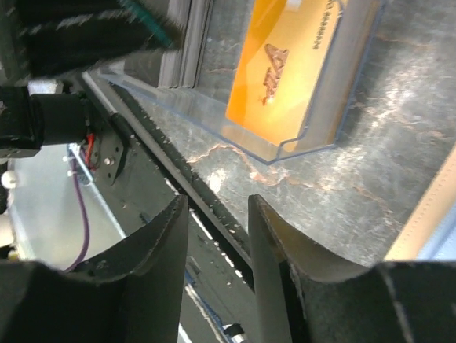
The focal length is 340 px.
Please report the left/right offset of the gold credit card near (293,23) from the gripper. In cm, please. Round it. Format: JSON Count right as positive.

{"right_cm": 4}

